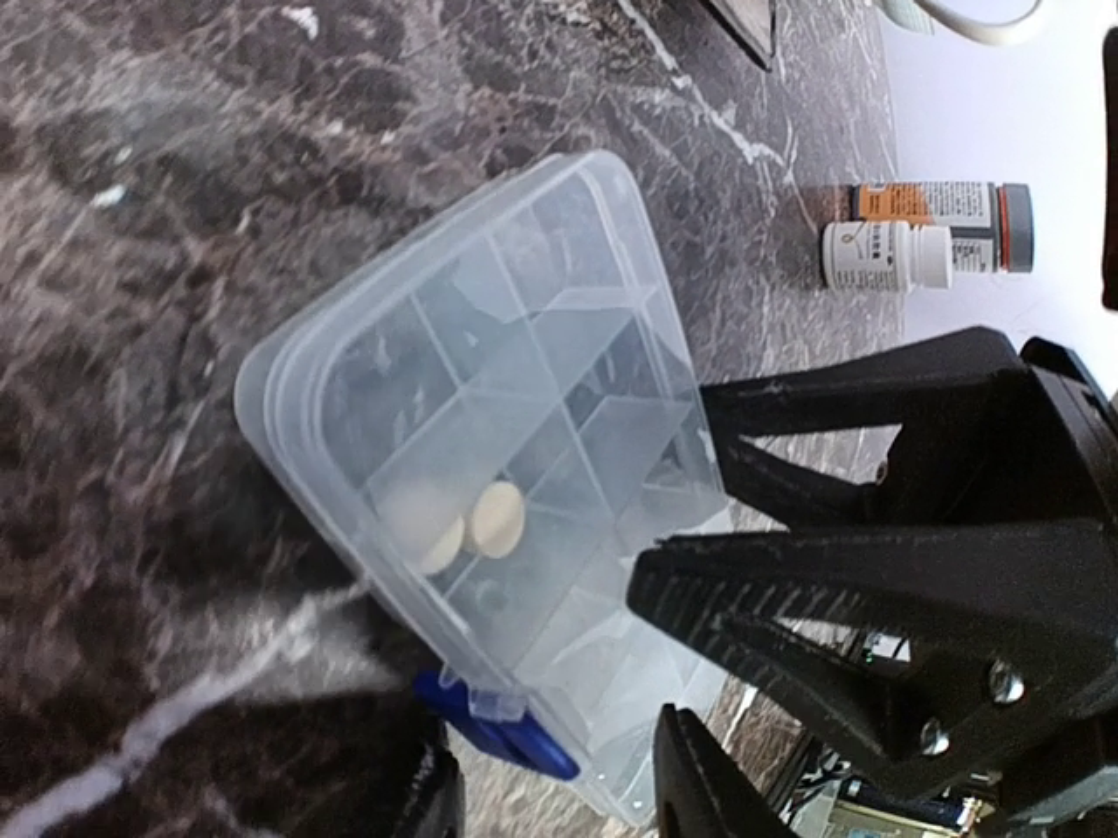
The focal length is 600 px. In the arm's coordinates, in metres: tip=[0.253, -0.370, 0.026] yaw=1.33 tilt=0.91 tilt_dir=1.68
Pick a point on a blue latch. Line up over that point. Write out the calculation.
Blue latch: pixel (521, 742)
Where the gripper would land: (558, 739)
Gap right in the picture ≈ -0.014 m
Gap up in the picture ≈ 0.010 m
Picture right, in the arm's axes = (cos(yaw), sin(yaw)) = (cos(1.33), sin(1.33)) = (0.238, 0.971)
Picture up, in the arm's axes = (-sin(yaw), cos(yaw)) = (-0.971, 0.238)
Move = gap right × picture right + gap up × picture up = -0.014 × (0.238, 0.971) + 0.010 × (-0.971, 0.238) = (-0.013, -0.011) m
Goal = tip + move = (0.253, -0.370) + (-0.013, -0.011) = (0.240, -0.381) m
Length of the move = √((-0.013)² + (-0.011)²) = 0.017 m
Lined up to begin with (within 0.02 m)? 0.017 < 0.02, so yes
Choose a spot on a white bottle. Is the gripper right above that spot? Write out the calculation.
White bottle: pixel (902, 257)
Where the gripper would land: (558, 739)
Gap right in the picture ≈ 0.213 m
Gap up in the picture ≈ 0.103 m
Picture right, in the arm's axes = (cos(yaw), sin(yaw)) = (cos(1.33), sin(1.33)) = (0.238, 0.971)
Picture up, in the arm's axes = (-sin(yaw), cos(yaw)) = (-0.971, 0.238)
Move = gap right × picture right + gap up × picture up = 0.213 × (0.238, 0.971) + 0.103 × (-0.971, 0.238) = (-0.049, 0.231) m
Goal = tip + move = (0.253, -0.370) + (-0.049, 0.231) = (0.204, -0.139) m
Length of the move = √((-0.049)² + 0.231²) = 0.236 m
Lined up (within 0.02 m)? 0.236 ≥ 0.02, so no
